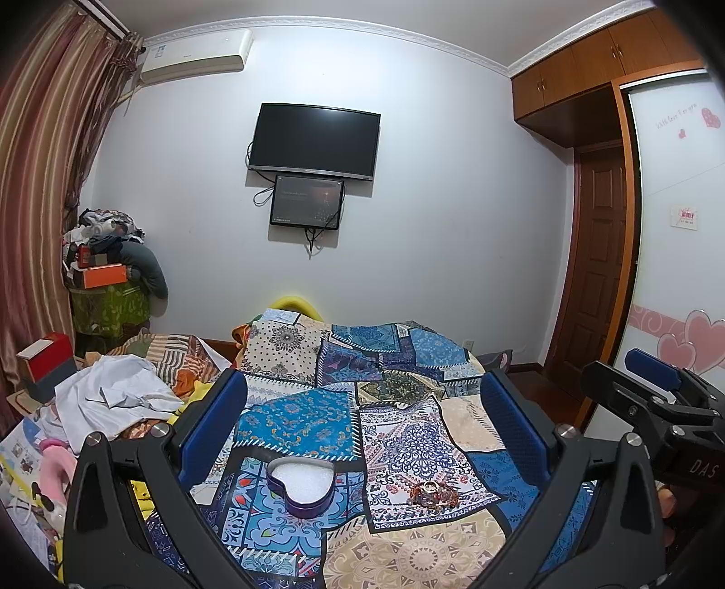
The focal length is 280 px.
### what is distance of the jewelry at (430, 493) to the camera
It's 0.294 m away.

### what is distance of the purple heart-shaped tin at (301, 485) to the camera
It's 0.307 m away.

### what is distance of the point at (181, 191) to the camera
It's 1.388 m away.

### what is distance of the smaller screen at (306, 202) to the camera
It's 1.475 m away.

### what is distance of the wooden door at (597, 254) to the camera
It's 1.495 m away.

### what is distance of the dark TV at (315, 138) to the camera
It's 1.406 m away.

